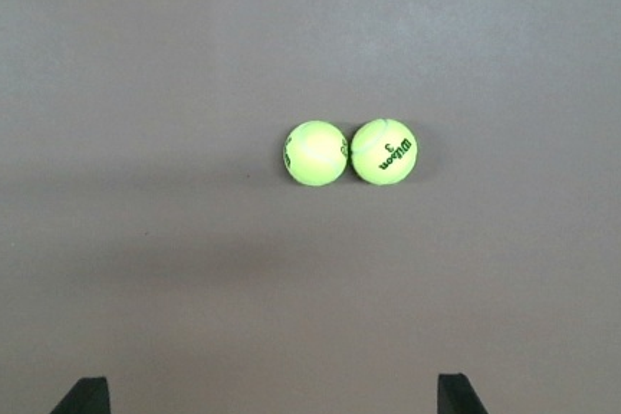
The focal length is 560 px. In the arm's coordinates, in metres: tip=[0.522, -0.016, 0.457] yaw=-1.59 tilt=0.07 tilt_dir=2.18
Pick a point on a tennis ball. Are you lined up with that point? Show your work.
Tennis ball: at (315, 153)
Going straight down, the gripper lands at: (319, 178)
Gap right in the image ≈ -0.004 m
Gap up in the image ≈ 0.027 m
Image right, in the arm's axes = (cos(yaw), sin(yaw)) = (cos(-1.59), sin(-1.59)) = (-0.019, -1.000)
Image up, in the arm's axes = (-sin(yaw), cos(yaw)) = (1.000, -0.019)
Move = gap right · image right + gap up · image up = -0.004 · (-0.019, -1.000) + 0.027 · (1.000, -0.019) = (0.027, 0.003) m
Goal = tip + move = (0.522, -0.016) + (0.027, 0.003) = (0.549, -0.013) m
Length of the move = √(0.027² + 0.003²) = 0.027 m
Lined up (within 0.02 m)? 0.027 ≥ 0.02, so no
